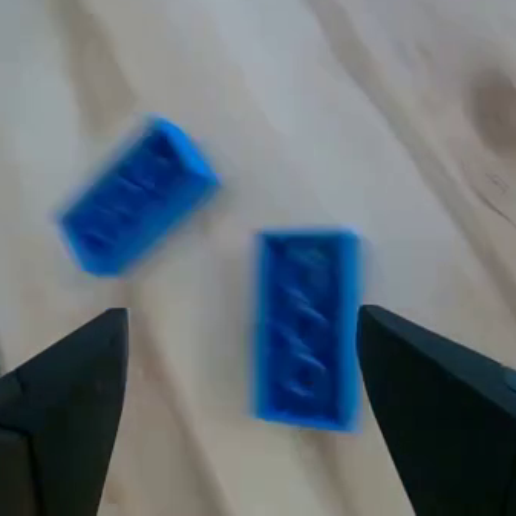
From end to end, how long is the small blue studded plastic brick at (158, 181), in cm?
Best guess, 7cm.
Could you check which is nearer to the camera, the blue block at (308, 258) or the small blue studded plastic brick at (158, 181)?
The blue block, it seems.
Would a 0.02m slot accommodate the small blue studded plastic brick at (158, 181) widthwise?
No
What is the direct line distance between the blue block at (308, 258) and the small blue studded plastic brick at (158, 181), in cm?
My estimate is 7cm.
